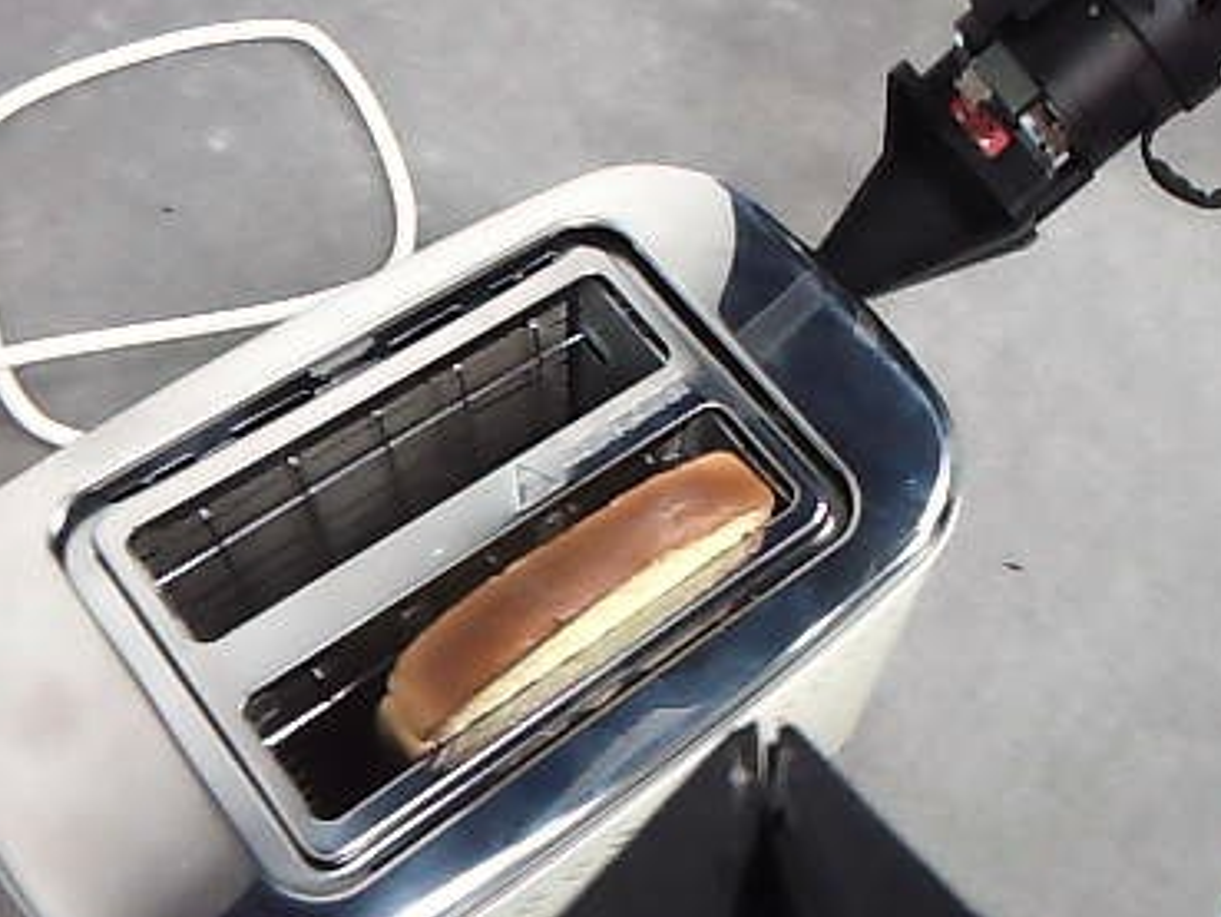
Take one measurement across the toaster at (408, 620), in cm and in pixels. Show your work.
True span ≈ 25.1 cm
Edge pixels: (14, 892), (866, 307)
Apparent span = √((866 - 14)² + (892 - 307)²) = 1034 px
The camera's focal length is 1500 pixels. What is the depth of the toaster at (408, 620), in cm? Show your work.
Distance from the camera = focal length · true span / apparent span = 1500 · 25.1 / 1034 = 36.4 cm
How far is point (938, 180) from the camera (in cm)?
46.4
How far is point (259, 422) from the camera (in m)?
0.38
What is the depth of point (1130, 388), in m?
0.63
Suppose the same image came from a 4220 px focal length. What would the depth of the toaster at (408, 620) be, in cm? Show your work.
Distance from the camera = focal length · true span / apparent span = 4220 · 25.1 / 1034 = 102.4 cm
